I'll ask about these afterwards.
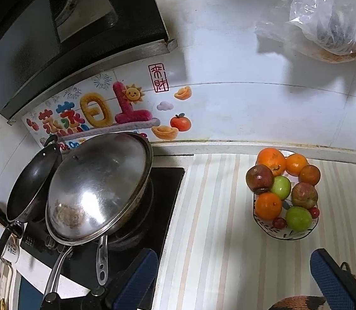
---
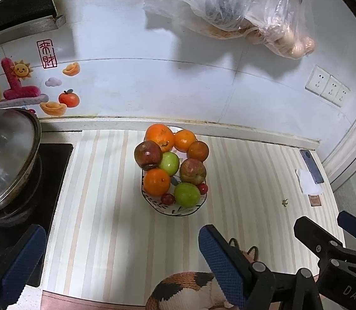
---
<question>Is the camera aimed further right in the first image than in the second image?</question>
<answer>No.</answer>
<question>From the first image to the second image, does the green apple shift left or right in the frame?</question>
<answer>Left.</answer>
